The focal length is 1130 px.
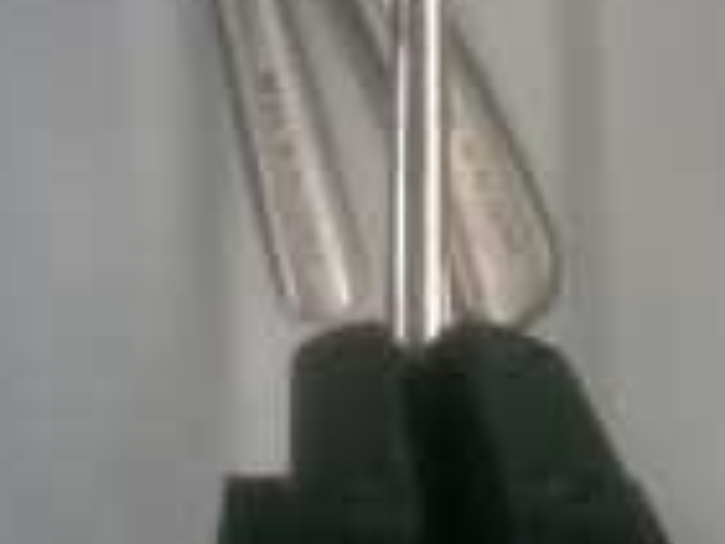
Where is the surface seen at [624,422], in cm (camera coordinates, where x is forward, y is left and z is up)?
(18.0, -4.2, -2.4)

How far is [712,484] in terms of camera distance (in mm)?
181

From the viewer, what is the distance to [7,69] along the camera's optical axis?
169 mm

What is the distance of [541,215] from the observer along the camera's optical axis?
17.8cm

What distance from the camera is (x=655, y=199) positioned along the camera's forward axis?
18.1 cm

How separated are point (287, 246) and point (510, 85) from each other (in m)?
0.04

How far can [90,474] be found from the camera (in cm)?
16.9

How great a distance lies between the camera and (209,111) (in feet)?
0.57

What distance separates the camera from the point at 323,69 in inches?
6.89

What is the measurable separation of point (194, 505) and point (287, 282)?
3.7 cm

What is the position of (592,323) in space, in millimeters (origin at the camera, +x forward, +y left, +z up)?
(179, -36, -8)

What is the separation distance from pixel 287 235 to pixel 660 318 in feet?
0.20

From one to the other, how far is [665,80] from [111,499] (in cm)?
10.9

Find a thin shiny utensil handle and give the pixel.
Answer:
(416, 2)

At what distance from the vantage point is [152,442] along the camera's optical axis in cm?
17.0
